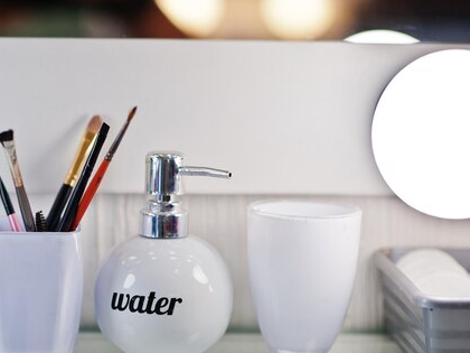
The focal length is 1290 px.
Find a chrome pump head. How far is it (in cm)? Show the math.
Position in the image: (167, 195)
Endpoints: (156, 238), (180, 154)
Span in pixels = √((180 − 156)² + (238 − 154)²) = 87 px
Actual span ≈ 6.5 cm
Depth = focal length × actual span / span in pixels = 1290 × 6.5 / 87 = 96.4 cm
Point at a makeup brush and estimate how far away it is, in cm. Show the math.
Position in the image: (101, 173)
Endpoints: (72, 231), (135, 105)
Span in pixels = √((135 − 72)² + (231 − 105)²) = 141 px
Actual span ≈ 10.7 cm
Depth = focal length × actual span / span in pixels = 1290 × 10.7 / 141 = 97.9 cm
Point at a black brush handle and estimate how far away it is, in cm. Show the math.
Position in the image: (83, 180)
Endpoints: (62, 231), (106, 123)
Span in pixels = √((106 − 62)² + (231 − 123)²) = 117 px
Actual span ≈ 8.6 cm
Depth = focal length × actual span / span in pixels = 1290 × 8.6 / 117 = 94.8 cm
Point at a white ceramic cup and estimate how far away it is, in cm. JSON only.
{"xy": [301, 272], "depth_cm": 95.2}
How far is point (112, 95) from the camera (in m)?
1.016
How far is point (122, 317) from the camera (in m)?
0.954
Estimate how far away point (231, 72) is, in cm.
101.9
